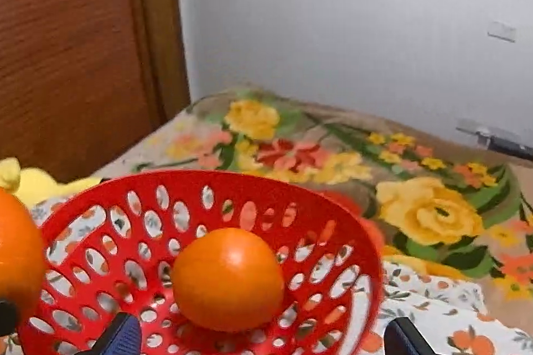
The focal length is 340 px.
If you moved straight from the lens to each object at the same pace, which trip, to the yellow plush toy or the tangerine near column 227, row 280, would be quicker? The tangerine
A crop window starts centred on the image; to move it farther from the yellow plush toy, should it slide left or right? Right
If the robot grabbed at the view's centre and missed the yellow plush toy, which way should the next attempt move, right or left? Left
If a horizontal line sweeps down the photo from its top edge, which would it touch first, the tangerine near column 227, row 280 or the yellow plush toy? The yellow plush toy
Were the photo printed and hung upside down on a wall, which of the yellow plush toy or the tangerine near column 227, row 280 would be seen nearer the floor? The yellow plush toy
